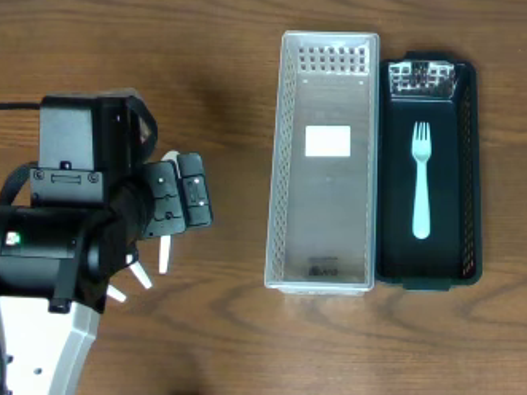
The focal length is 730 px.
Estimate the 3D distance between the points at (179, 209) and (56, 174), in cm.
14.4
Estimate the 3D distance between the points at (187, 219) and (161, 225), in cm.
2.4
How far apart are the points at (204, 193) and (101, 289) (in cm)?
18.2
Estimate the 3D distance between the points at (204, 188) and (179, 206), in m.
0.03
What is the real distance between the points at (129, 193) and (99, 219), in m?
0.10
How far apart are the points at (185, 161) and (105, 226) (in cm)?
18.8
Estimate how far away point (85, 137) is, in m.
0.49
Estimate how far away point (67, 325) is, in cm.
43.3
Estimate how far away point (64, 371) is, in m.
0.44
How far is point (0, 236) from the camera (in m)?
0.45
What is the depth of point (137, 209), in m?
0.57
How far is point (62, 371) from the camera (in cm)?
43.9
